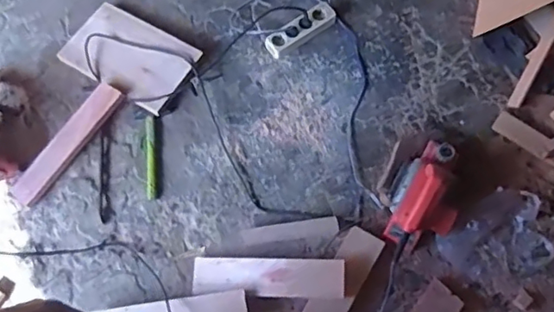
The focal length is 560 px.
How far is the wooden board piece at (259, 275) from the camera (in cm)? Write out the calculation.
Opposite edges: (193, 275), (344, 279)
Actual size parallel to the image plane ≈ 33.8 cm
Size in pixels = sqrt((344 - 193)^2 + (279 - 275)^2) = 151 px
Depth = focal length * actual size / size in pixels = 560 * 33.8 / 151 = 125.4 cm
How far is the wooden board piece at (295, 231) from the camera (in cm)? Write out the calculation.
Opposite edges: (242, 239), (338, 225)
Actual size parallel to the image plane ≈ 22.7 cm
Size in pixels = sqrt((338 - 242)^2 + (239 - 225)^2) = 97 px
Depth = focal length * actual size / size in pixels = 560 * 22.7 / 97 = 131.1 cm
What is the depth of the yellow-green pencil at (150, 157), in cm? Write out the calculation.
Opposite edges: (149, 115), (151, 199)
Actual size parallel to the image plane ≈ 20.9 cm
Size in pixels = sqrt((151 - 149)^2 + (199 - 115)^2) = 84 px
Depth = focal length * actual size / size in pixels = 560 * 20.9 / 84 = 139.3 cm
